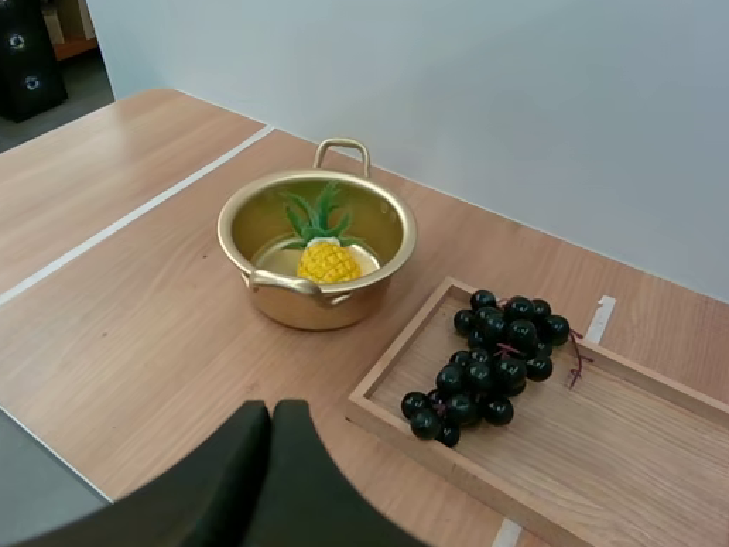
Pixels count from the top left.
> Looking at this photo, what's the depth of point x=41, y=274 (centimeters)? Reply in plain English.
The z-distance from the camera to point x=41, y=274 is 49 cm.
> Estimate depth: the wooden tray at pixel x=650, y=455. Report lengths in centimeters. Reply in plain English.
In this image, the depth of the wooden tray at pixel x=650, y=455 is roughly 39 cm.
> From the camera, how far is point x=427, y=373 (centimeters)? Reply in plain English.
Measured from the camera, point x=427, y=373 is 43 cm away.
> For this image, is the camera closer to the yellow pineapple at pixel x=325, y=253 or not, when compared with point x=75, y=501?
yes
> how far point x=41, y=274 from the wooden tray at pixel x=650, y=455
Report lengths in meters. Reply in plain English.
A straight line from point x=41, y=274 to the wooden tray at pixel x=650, y=455 would be 0.52 m long.
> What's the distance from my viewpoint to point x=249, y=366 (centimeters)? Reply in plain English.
Point x=249, y=366 has a depth from the camera of 43 cm.
